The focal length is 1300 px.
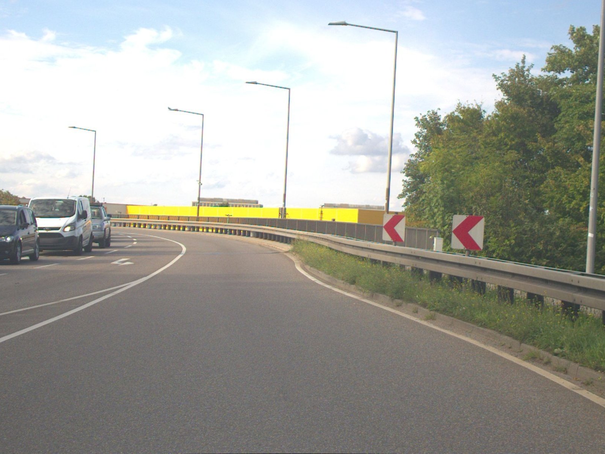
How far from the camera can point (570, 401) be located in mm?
10466

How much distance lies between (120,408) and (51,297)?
488 inches

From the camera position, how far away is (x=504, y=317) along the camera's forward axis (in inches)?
596

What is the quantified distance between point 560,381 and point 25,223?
27143 millimetres

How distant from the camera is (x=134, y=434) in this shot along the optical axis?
8.69 m

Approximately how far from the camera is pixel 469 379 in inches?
450

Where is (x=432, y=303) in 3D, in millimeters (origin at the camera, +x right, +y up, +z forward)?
(1889, -1107, 18812)

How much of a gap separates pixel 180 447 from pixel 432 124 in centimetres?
4354

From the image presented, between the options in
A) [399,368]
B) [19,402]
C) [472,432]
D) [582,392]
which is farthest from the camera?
[399,368]

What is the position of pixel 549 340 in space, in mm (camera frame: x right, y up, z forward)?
(2578, -1174, 13555)

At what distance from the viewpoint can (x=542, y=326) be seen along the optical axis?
45.1 feet

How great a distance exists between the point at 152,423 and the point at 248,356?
4.17 metres

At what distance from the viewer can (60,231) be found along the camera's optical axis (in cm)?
4203

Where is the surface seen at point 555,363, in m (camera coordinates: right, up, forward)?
(2.42, -1.29, 12.45)

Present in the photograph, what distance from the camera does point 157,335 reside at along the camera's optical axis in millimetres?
15297

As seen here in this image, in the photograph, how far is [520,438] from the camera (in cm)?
879

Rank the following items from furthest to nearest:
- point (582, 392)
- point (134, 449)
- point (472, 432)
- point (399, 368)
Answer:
1. point (399, 368)
2. point (582, 392)
3. point (472, 432)
4. point (134, 449)

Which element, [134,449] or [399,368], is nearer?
[134,449]

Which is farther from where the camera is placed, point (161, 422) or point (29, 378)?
point (29, 378)

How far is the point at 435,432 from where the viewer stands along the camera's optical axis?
893 centimetres

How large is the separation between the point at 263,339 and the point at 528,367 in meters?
3.55

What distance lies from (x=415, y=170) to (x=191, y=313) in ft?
103
